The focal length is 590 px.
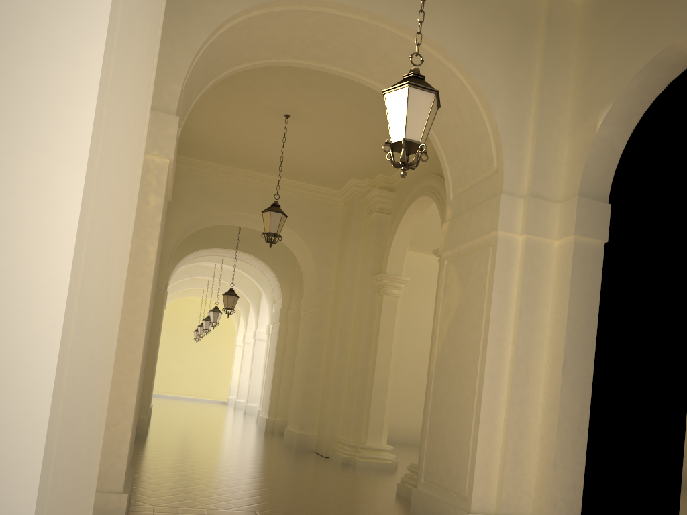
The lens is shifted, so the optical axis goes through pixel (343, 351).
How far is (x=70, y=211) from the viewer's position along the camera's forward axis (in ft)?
3.88

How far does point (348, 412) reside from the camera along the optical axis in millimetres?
13519

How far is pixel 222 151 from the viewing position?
13.2 m

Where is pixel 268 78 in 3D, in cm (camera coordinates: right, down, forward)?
(-125, -454, 979)

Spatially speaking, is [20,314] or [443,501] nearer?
[20,314]

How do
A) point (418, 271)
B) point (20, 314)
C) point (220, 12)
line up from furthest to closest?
point (418, 271) → point (220, 12) → point (20, 314)

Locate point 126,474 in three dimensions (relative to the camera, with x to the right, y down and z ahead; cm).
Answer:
(-213, 121, 577)

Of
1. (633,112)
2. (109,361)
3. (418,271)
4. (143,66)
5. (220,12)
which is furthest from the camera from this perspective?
(418,271)

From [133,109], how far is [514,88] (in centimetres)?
596

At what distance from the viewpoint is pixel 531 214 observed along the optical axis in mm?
6609

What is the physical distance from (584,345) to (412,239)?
1296 centimetres

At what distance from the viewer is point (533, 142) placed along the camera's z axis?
6.75 metres

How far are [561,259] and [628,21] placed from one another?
2.49 m

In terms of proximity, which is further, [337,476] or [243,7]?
[337,476]

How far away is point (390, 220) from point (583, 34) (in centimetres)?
693

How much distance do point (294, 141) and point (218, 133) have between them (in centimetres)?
161

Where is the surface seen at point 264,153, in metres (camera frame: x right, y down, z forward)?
(-1.75, -4.38, 13.03)

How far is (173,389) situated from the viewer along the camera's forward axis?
39.3m

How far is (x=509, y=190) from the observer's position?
22.0ft

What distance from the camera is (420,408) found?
67.0 ft

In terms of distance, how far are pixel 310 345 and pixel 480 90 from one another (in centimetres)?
885

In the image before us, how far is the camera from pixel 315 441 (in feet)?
48.0

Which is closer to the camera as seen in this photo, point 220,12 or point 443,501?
point 220,12
